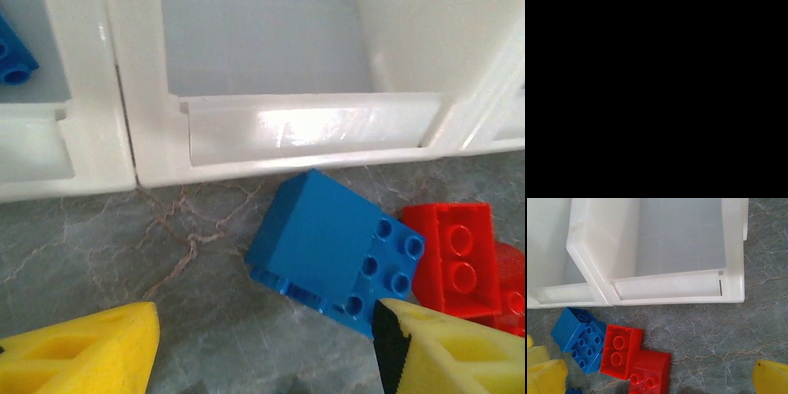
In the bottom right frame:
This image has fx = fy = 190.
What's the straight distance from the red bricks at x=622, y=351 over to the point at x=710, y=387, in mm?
Around 87 mm.
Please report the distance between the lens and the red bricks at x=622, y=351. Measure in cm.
Around 18.0 cm.
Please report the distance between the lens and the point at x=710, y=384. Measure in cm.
Around 15.7 cm.
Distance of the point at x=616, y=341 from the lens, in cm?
Around 18.2 cm.
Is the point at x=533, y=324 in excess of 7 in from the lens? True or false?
True.
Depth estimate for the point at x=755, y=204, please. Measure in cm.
Around 16.8 cm.
